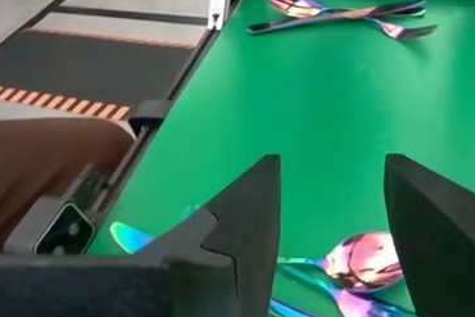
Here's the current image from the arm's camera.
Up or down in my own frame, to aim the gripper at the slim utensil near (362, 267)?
Down

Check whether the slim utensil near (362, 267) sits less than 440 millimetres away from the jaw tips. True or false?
True

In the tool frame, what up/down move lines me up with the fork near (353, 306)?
171 millimetres down

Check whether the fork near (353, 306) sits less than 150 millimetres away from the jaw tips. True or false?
False

